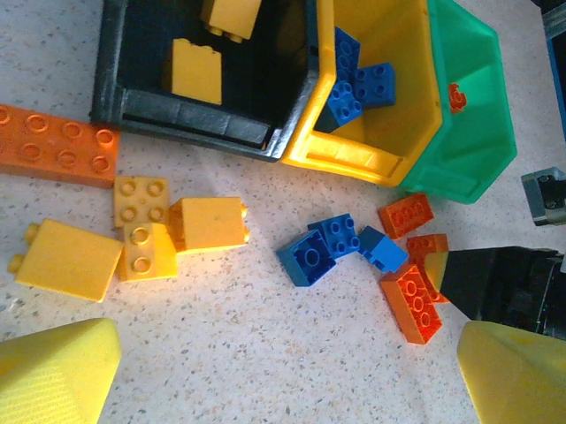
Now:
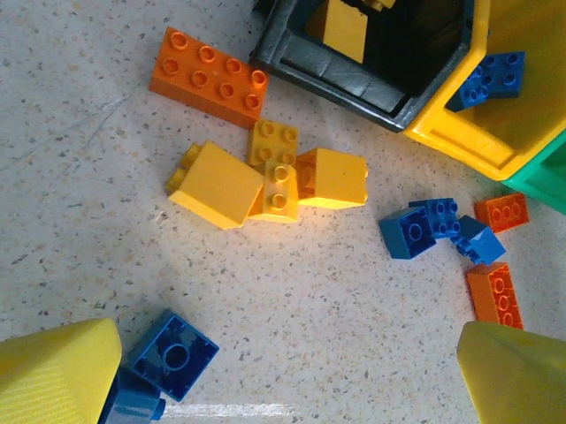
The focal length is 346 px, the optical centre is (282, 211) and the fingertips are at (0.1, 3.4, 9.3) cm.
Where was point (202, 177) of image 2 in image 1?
[44, 259]
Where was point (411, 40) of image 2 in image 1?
[273, 69]
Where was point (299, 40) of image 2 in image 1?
[138, 93]
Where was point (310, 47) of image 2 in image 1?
[153, 98]
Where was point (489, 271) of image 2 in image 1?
[398, 277]
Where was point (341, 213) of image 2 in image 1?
[233, 252]
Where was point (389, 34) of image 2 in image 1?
[256, 64]
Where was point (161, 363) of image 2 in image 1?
out of view
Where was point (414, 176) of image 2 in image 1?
[309, 197]
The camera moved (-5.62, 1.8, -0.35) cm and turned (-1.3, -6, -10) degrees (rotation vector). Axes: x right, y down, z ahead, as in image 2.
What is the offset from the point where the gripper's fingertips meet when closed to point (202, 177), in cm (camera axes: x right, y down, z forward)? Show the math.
In image 1: (44, 259)
Lens distortion: small
Without the rotation = (44, 259) rotated by (1.3, 6, 10) degrees = (90, 212)
Shift in x = 90 - 202 = -112 px
Pixels from centre = 90 - 282 = -192 px
Depth = (focal length * move right - pixels from centre * move ahead) / shift = (346 * (-5.62) - (-192) * (-0.35)) / (-112) = (-1944.52 - 67.2) / (-112) = -2011.72 / (-112) = 18.0 cm
Right of the camera = (x - centre x) * depth / focal length = (202 - 282) * 18.0 / 346 = -4.2 cm
Down from the camera = (y - centre y) * depth / focal length = (177 - 211) * 18.0 / 346 = -1.8 cm
From the fingertips = (right, down, depth) - fingertips = (-4.2, -1.8, 18.0) - (0.1, 3.4, 9.3) = (-4.3, -5.2, 8.7) cm
Between the fingers? no
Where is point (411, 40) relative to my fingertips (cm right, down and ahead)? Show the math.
In image 1: (273, 69)
Lens distortion: small
Without the rotation = (273, 69) rotated by (1.3, 6, 10) degrees = (335, 63)
Shift in x = 335 - 411 = -76 px
Pixels from centre = 335 - 282 = 53 px
Depth = (focal length * move right - pixels from centre * move ahead) / shift = (346 * (-5.62) - 53 * (-0.35)) / (-76) = (-1944.52 - (-18.55)) / (-76) = -1925.97 / (-76) = 25.3 cm
Right of the camera ~ 9.5 cm
Down from the camera ~ -12.7 cm
From the fingertips = (right, down, depth) - fingertips = (9.5, -12.7, 25.3) - (0.1, 3.4, 9.3) = (9.4, -16.1, 16.0) cm
Between the fingers? no
